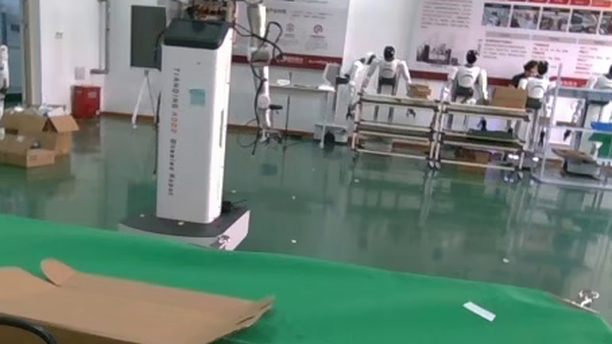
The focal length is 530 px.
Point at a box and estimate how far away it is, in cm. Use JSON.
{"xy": [504, 97], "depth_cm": 560.1}
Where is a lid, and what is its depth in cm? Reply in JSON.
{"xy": [134, 310], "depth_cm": 55.7}
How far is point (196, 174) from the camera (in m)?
2.571
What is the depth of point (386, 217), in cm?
397.1
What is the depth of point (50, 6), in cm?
616.8
